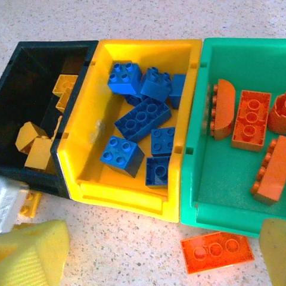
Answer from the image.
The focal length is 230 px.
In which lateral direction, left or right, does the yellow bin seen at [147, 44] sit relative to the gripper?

Left

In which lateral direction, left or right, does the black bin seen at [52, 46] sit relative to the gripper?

Left

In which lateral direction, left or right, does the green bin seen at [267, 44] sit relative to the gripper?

Right

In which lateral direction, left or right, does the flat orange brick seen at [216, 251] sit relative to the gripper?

Right

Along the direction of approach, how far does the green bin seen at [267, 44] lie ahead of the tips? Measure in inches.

6.7 in

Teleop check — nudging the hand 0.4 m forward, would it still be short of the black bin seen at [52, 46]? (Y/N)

N

